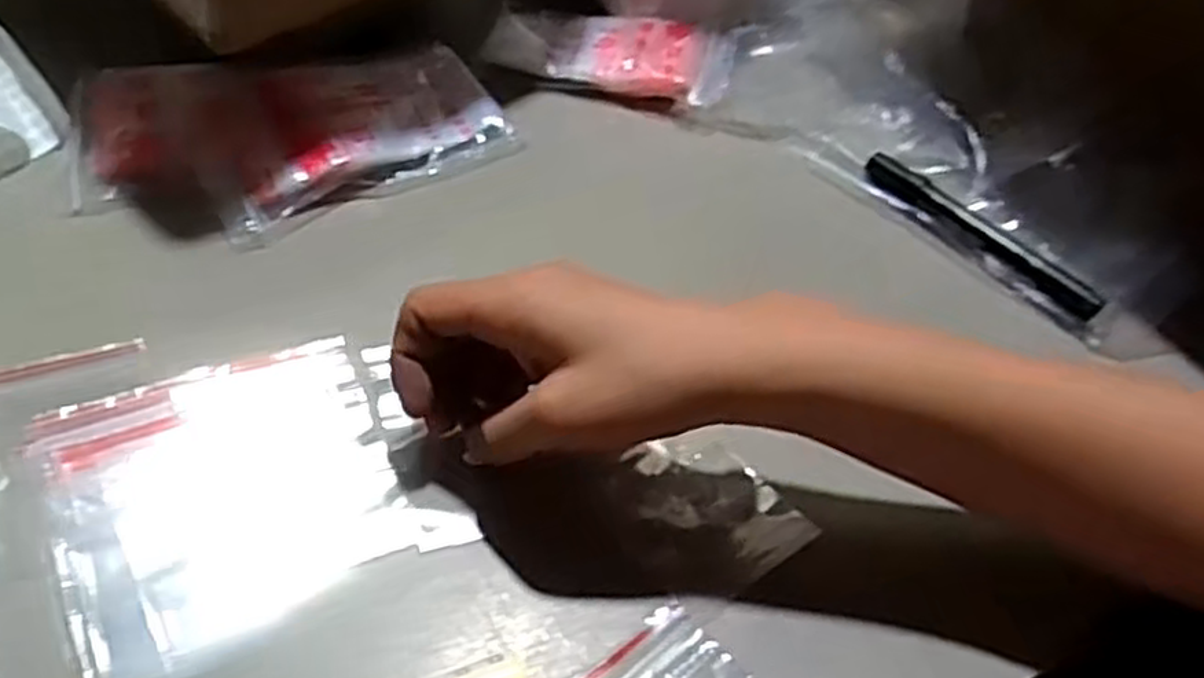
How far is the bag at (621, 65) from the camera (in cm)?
57.7
